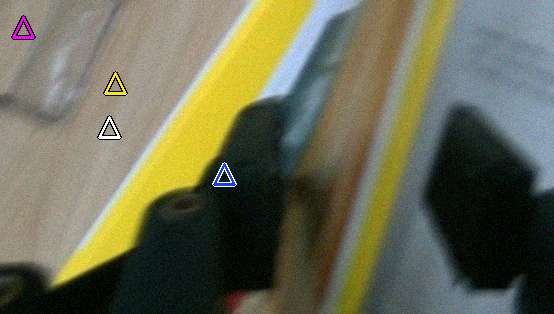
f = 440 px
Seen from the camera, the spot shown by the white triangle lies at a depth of twenty-one centimetres.
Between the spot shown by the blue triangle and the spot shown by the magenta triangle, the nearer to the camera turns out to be the spot shown by the blue triangle.
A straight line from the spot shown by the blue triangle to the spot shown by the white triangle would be fifteen centimetres long.
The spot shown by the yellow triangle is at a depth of twenty-two centimetres.
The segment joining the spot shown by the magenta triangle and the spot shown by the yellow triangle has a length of nine centimetres.
